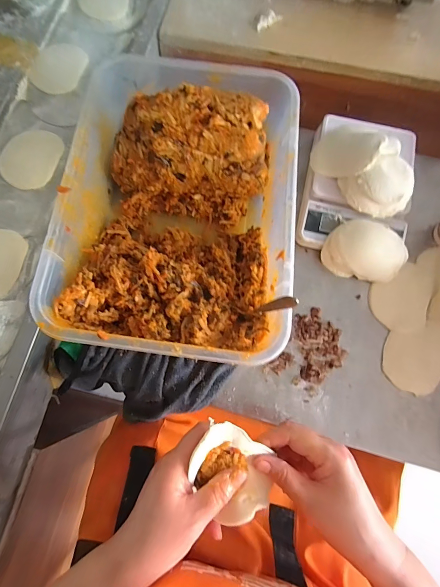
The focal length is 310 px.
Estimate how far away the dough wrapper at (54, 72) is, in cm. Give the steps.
Edge pixels: (71, 43), (46, 93)
Physical span ~ 9.3 cm
Apparent span = sqrt((71 - 46)**2 + (93 - 43)**2) = 56 px
Depth = focal length * physical span / apparent span = 310 * 9.3 / 56 = 51.5 cm
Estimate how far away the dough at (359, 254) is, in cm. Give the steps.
Edge pixels: (320, 252), (408, 252)
Physical span ~ 12.8 cm
Apparent span = 408 - 320 = 88 px
Depth = focal length * physical span / apparent span = 310 * 12.8 / 88 = 45.1 cm
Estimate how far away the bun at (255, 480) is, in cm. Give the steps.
Edge pixels: (228, 421), (228, 526)
Physical span ~ 9.4 cm
Apparent span = 526 - 421 = 105 px
Depth = focal length * physical span / apparent span = 310 * 9.4 / 105 = 27.8 cm
